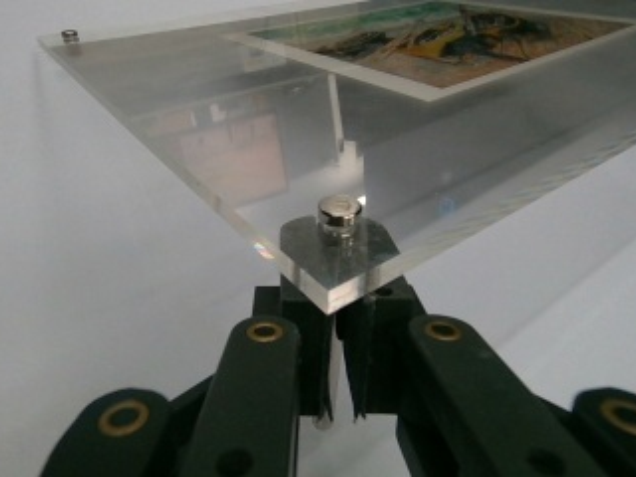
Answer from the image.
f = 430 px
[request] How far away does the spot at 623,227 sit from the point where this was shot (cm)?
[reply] Maybe 20.2 cm.
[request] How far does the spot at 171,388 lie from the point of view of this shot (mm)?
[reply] Somewhere near 117 mm.
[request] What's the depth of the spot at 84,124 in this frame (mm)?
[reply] The camera is 186 mm from the spot at 84,124.
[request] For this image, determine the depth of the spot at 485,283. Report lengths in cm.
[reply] Looks like 16.5 cm.
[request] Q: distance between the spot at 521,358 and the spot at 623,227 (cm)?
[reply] About 9.9 cm, straight-line.
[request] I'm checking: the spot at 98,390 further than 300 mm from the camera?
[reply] No.
